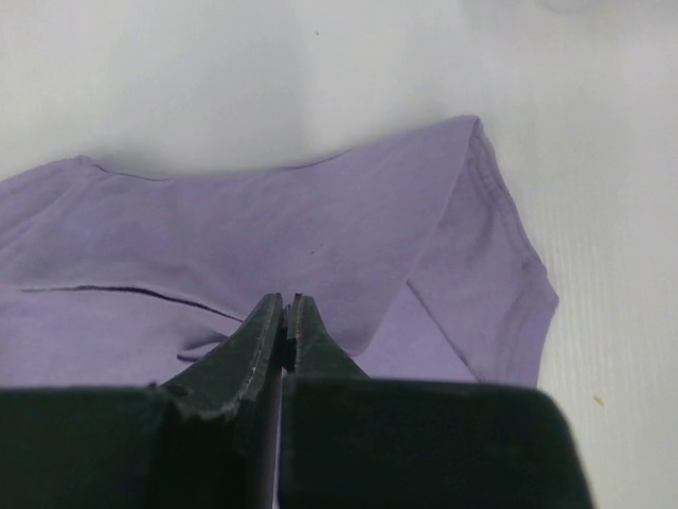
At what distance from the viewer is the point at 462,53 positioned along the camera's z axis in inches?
11.37

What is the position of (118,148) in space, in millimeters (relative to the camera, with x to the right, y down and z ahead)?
(-149, -71, 294)

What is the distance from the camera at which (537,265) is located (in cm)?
29.4

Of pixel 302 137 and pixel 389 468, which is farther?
pixel 302 137

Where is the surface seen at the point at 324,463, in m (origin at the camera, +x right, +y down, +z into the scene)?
(-0.001, 0.014, 0.031)

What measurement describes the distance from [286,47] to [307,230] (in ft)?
0.391

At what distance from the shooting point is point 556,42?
0.946 feet

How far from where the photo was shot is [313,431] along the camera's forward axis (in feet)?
0.106

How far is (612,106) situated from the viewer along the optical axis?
29.0 cm

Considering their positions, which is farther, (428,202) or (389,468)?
(428,202)

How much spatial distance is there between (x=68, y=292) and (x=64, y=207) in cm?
5.9

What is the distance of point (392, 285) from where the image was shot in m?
0.291

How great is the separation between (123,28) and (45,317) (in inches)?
8.09

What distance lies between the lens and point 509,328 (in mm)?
296

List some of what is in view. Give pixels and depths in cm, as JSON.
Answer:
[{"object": "sleeve", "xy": [491, 276], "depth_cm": 29.5}, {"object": "cloth", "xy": [291, 260], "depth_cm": 28.9}]

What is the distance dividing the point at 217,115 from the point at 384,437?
292 mm

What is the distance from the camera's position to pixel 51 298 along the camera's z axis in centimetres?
29.8
